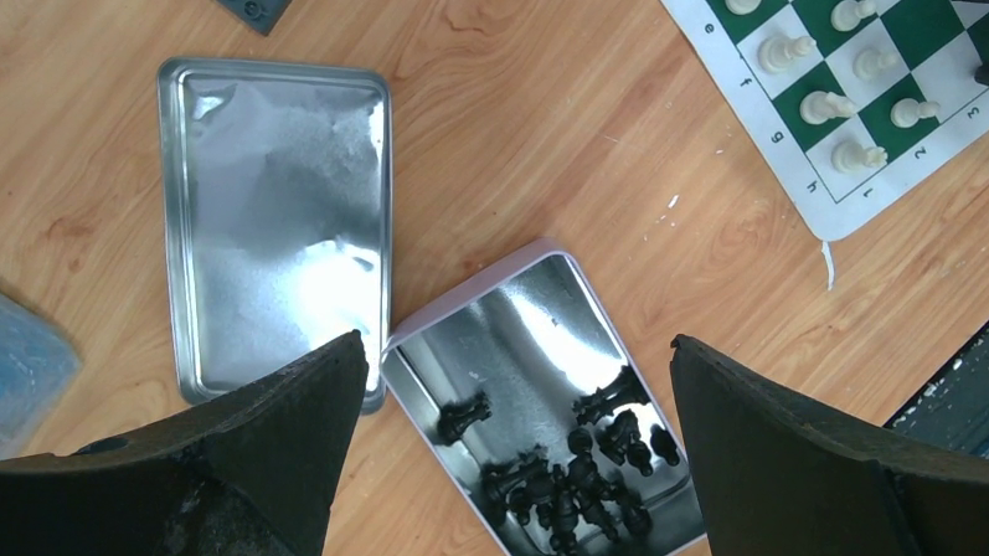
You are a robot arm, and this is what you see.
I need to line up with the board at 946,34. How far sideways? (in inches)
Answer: 9.5 to the right
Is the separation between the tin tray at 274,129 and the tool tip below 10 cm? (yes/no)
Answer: No.
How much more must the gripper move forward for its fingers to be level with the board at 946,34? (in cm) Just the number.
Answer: 21.9
